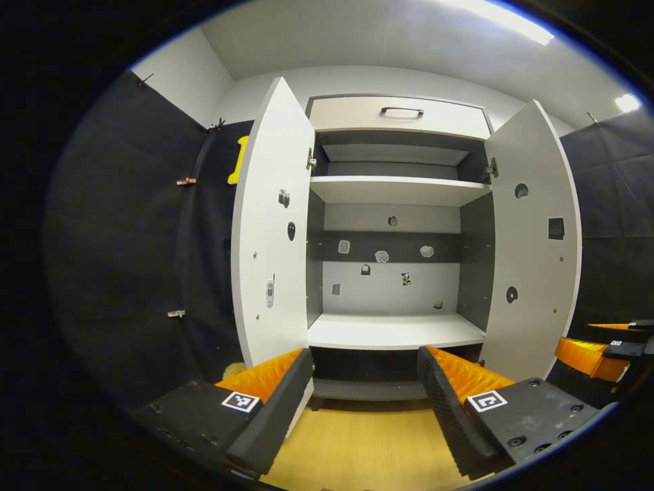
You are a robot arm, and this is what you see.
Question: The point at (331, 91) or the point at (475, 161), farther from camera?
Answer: The point at (331, 91)

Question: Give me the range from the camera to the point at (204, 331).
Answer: 78.8 cm

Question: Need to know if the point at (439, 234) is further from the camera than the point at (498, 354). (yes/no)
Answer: Yes

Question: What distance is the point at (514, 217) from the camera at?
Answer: 30.7 cm

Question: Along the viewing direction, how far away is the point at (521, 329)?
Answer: 24.5 cm

